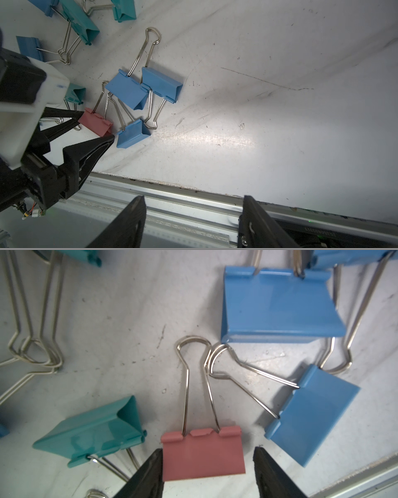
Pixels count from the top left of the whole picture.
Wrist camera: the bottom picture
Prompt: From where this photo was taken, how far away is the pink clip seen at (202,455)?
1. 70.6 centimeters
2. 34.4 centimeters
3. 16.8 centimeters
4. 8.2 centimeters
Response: 4

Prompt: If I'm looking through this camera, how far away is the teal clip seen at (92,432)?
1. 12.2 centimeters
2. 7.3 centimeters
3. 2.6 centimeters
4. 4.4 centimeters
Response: 2

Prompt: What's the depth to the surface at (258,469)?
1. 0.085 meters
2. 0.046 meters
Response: 1

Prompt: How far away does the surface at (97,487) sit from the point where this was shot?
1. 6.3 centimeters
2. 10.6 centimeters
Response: 2

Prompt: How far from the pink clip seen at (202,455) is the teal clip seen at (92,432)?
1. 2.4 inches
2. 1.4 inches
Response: 1

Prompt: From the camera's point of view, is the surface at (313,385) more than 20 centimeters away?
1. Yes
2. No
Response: 2

